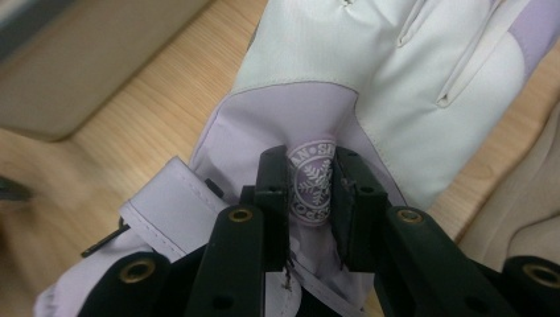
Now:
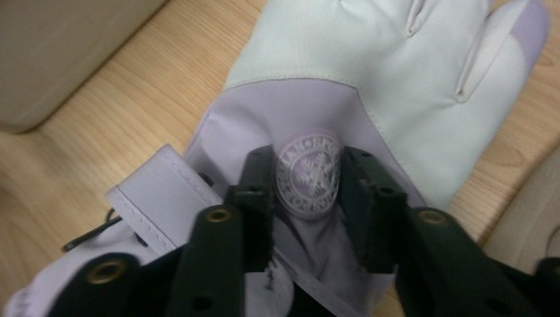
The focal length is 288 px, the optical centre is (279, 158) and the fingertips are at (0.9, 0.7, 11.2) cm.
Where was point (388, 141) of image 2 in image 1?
[376, 143]
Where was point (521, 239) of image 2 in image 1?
[487, 240]
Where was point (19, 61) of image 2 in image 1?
[61, 80]
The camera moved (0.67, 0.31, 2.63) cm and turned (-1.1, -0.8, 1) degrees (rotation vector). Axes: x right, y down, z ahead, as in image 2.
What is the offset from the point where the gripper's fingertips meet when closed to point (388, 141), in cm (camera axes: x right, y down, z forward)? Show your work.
Same point in image 1: (376, 143)
Lens distortion: too large to triangulate
Depth by eye ≈ 12.0 cm
Right of the camera = (x - centre x) × depth / focal length = (388 - 279) × 12.0 / 288 = 4.5 cm
Down from the camera = (y - centre y) × depth / focal length = (141 - 158) × 12.0 / 288 = -0.7 cm
From the fingertips = (right, down, depth) - fingertips = (4.5, -0.7, 12.0) - (0.9, 0.7, 11.2) = (3.6, -1.4, 0.8) cm
Between the fingers? maybe
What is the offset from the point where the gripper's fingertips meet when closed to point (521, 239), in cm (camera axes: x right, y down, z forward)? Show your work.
Same point in image 1: (487, 240)
Lens distortion: small
Without the rotation = (487, 240) rotated by (1.1, 0.8, -1) degrees = (493, 231)
Shift in x = 493 - 521 = -28 px
Pixels from centre = 493 - 279 = 214 px
Depth = (focal length × move right - pixels from centre × move ahead) / shift = (288 × 0.67 - 214 × 2.63) / (-28) = (192.96 - 562.82) / (-28) = -369.86 / (-28) = 13.2 cm
Right of the camera = (x - centre x) × depth / focal length = (521 - 279) × 13.2 / 288 = 11.1 cm
Down from the camera = (y - centre y) × depth / focal length = (239 - 158) × 13.2 / 288 = 3.7 cm
From the fingertips = (right, down, depth) - fingertips = (11.1, 3.7, 13.2) - (0.9, 0.7, 11.2) = (10.2, 3.0, 2.0) cm
Between the fingers? no
